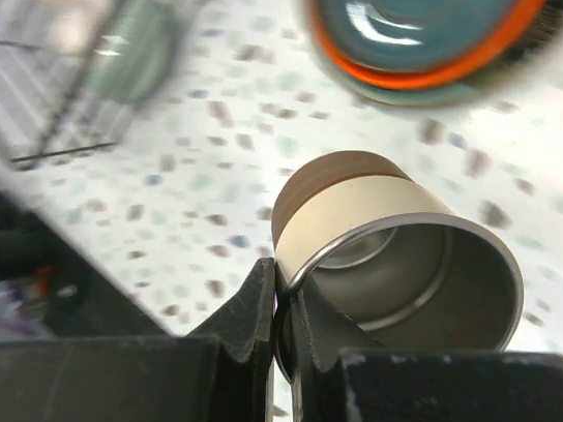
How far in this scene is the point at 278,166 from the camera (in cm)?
36.8

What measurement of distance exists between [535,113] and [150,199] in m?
0.360

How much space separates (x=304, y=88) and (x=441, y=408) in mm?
343

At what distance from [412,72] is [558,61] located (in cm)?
10.1

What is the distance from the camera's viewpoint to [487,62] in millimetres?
244

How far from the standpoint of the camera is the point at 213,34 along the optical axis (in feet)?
1.271

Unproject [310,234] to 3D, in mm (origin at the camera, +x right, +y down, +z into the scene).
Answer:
(9, 7, 119)

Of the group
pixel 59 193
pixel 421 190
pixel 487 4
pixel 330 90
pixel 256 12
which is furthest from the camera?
pixel 59 193

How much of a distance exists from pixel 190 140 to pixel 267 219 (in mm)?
115

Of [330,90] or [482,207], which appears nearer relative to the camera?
[482,207]

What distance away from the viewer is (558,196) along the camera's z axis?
0.898ft

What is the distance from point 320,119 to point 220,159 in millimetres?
107

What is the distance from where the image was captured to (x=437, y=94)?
0.281 meters

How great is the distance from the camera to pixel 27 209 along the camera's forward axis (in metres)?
0.538

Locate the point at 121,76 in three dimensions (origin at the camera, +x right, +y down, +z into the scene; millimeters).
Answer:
(-145, -122, 370)

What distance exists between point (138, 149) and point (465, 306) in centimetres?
38.2

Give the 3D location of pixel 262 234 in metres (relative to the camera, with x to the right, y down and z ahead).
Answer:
(-0.018, 0.022, 0.381)

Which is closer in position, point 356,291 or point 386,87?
point 356,291

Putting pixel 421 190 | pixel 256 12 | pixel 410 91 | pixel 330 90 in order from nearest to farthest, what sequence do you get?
pixel 421 190, pixel 410 91, pixel 330 90, pixel 256 12

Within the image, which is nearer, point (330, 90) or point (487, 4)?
point (487, 4)

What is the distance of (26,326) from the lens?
21.78 inches

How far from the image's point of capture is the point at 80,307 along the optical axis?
50.0cm

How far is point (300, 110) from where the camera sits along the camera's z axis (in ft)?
1.161
